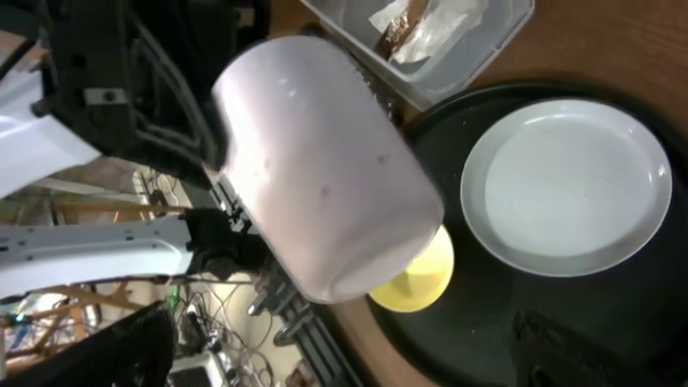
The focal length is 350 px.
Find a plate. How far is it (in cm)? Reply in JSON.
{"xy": [567, 175], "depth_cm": 37.2}
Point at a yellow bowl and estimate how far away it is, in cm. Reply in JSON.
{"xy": [410, 294], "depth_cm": 42.6}
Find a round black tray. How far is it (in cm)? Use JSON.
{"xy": [621, 305], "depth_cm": 32.6}
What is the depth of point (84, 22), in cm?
14.8
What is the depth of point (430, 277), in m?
0.42
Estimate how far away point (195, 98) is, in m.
0.13
